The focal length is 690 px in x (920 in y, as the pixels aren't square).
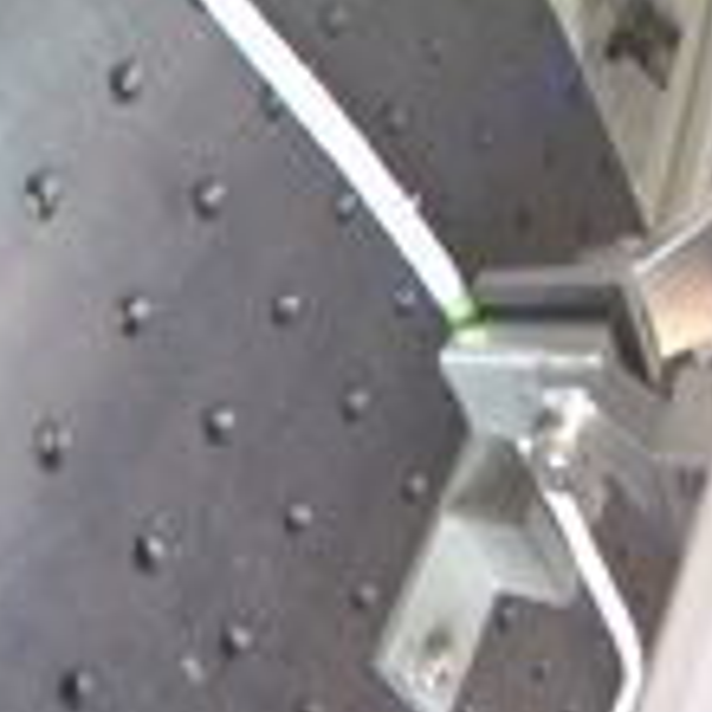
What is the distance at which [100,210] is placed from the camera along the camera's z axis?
0.12 metres

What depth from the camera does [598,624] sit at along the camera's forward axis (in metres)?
0.22

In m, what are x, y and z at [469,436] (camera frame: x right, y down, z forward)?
(0.030, 0.016, 0.182)

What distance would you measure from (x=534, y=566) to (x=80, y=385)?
0.358 ft

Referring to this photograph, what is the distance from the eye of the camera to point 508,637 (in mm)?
192

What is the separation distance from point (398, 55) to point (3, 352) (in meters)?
0.11

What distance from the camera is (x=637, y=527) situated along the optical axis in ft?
0.79

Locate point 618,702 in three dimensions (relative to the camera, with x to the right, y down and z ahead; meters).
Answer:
(0.098, 0.096, 0.233)

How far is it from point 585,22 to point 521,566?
1.280 ft

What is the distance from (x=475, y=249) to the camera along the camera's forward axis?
0.19 meters

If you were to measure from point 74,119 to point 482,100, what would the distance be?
0.12m

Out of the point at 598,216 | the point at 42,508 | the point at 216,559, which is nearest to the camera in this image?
the point at 42,508

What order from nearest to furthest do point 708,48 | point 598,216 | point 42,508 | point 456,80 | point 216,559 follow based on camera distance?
point 42,508
point 216,559
point 456,80
point 598,216
point 708,48

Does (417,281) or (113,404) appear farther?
(417,281)

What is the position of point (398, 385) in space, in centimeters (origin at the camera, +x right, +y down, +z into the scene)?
(1.0, 0.5, 16.7)

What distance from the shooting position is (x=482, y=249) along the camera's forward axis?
7.41 inches

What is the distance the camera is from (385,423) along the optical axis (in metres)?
0.16

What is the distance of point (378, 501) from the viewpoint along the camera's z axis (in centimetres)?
16.2

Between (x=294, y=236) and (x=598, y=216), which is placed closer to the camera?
(x=294, y=236)

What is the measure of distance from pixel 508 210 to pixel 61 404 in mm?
131

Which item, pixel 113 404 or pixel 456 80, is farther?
pixel 456 80

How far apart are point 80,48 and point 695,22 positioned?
1.321ft

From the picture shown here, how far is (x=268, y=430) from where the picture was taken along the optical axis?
0.472ft
